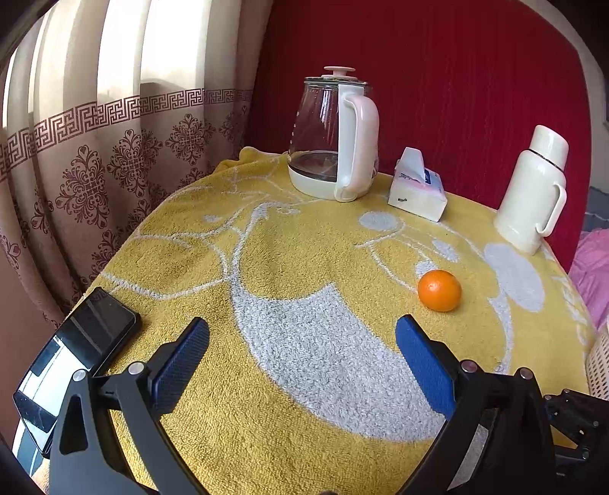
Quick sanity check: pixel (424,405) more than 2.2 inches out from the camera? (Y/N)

Y

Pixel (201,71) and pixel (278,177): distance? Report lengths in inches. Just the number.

16.7

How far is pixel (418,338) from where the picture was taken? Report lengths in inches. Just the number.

3.4

